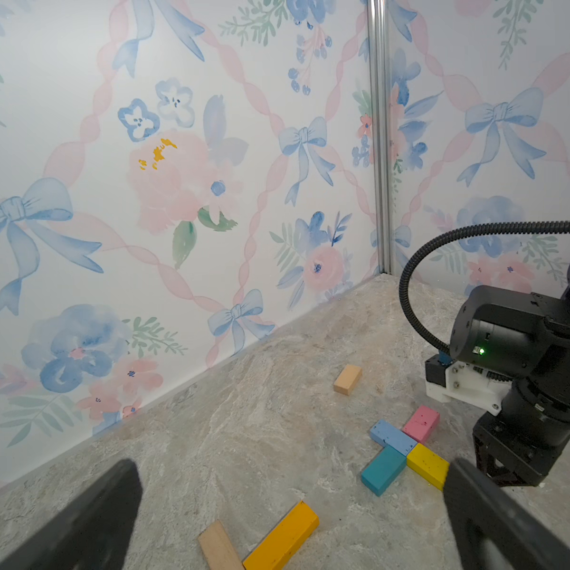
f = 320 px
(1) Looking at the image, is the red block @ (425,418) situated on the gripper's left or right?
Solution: right
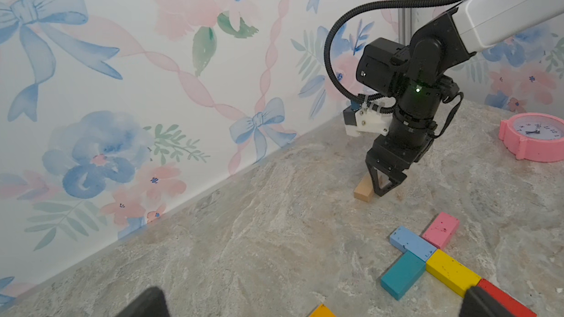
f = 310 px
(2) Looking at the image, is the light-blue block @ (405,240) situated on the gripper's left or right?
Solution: right
